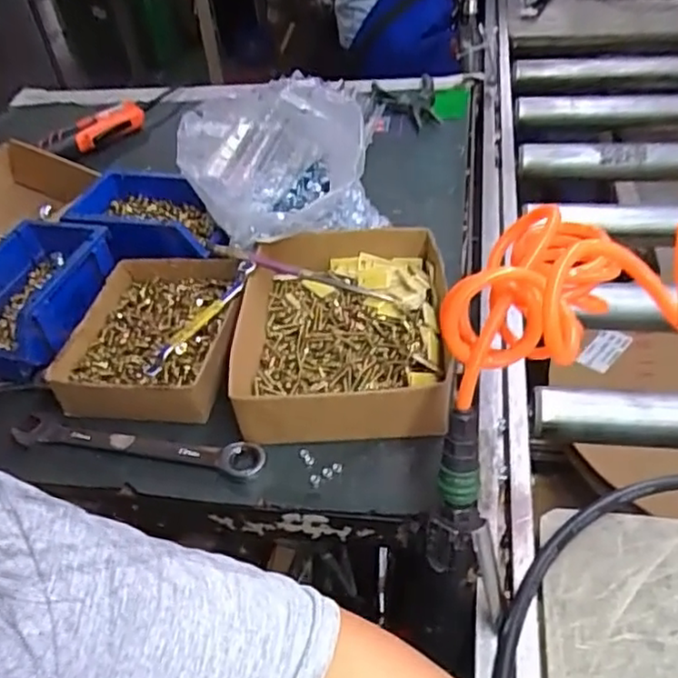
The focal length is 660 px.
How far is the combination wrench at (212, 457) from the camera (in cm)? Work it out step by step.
Edges: (12, 428), (265, 464)
Physical size across the line of sight ~ 20.7 cm
Apparent size = sqrt((265 - 12)**2 + (464 - 428)**2) = 256 px
Depth = focal length * physical size / apparent size = 660 * 20.7 / 256 = 53.4 cm
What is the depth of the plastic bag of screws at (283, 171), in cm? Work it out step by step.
Edges: (176, 165), (365, 122)
Physical size across the line of sight ~ 18.9 cm
Apparent size = sqrt((365 - 176)**2 + (165 - 122)**2) = 194 px
Depth = focal length * physical size / apparent size = 660 * 18.9 / 194 = 64.3 cm
